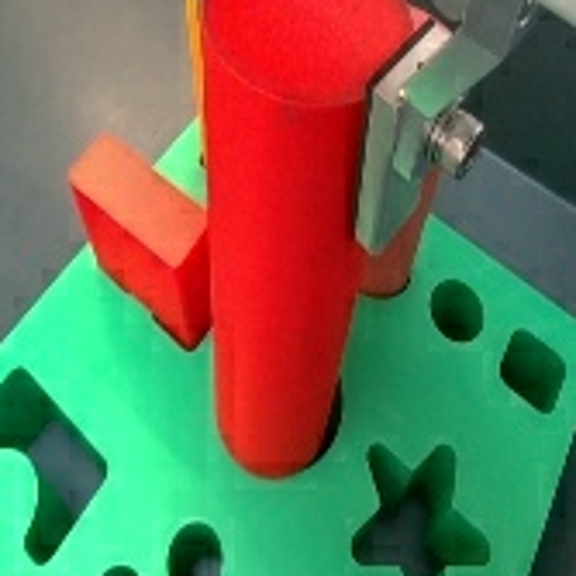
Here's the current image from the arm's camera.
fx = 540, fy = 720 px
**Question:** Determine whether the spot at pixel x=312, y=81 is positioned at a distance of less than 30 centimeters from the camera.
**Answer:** yes

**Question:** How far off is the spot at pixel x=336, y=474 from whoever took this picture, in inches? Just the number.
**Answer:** 9.2

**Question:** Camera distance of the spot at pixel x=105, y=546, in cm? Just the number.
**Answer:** 21.9

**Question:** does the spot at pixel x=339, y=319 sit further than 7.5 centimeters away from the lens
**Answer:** yes

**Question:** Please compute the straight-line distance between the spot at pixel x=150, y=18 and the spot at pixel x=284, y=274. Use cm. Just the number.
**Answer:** 33.6

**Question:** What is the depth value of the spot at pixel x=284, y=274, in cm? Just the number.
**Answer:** 14.7

